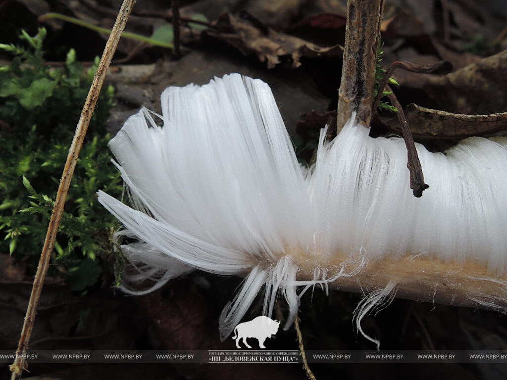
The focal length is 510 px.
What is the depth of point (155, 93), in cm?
20.9
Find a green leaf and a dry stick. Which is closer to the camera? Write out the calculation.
Green leaf: at (36, 93), depth ≈ 19.3 cm
Dry stick: at (410, 150), depth ≈ 14.8 cm
Comparison: 14.8 < 19.3
Closer to the camera: dry stick
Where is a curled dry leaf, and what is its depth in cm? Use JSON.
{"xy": [267, 41], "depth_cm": 21.6}
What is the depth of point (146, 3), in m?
0.274
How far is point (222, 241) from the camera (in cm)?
16.2
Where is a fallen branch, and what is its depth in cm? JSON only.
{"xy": [413, 69], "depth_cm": 16.2}
